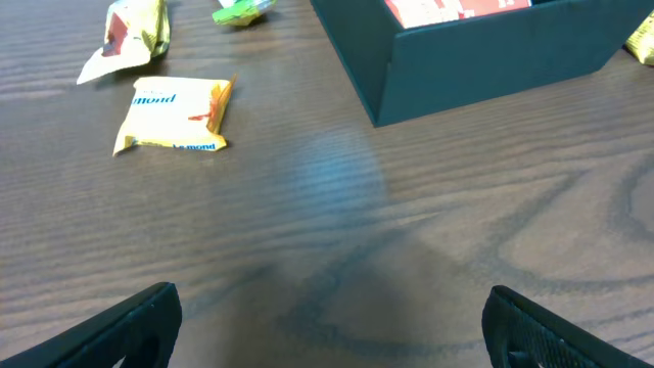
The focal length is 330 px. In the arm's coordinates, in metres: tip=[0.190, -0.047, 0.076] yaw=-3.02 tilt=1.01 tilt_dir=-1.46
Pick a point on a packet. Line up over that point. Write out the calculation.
Packet: pixel (176, 112)
Going straight down, the gripper lands at: (324, 340)
Offset right in the picture ≈ -0.099 m
Offset up in the picture ≈ 0.132 m
Picture right, in the arm's axes = (cos(yaw), sin(yaw)) = (cos(-3.02), sin(-3.02)) = (-0.993, -0.121)
Picture up, in the arm's axes = (-sin(yaw), cos(yaw)) = (0.121, -0.993)
Move = offset right × picture right + offset up × picture up = -0.099 × (-0.993, -0.121) + 0.132 × (0.121, -0.993) = (0.114, -0.119) m
Goal = tip + move = (0.190, -0.047) + (0.114, -0.119) = (0.304, -0.166) m
Distance to move = √(0.114² + (-0.119)²) = 0.165 m
Lined up to begin with (within 0.02 m)? 0.165 ≥ 0.02, so no
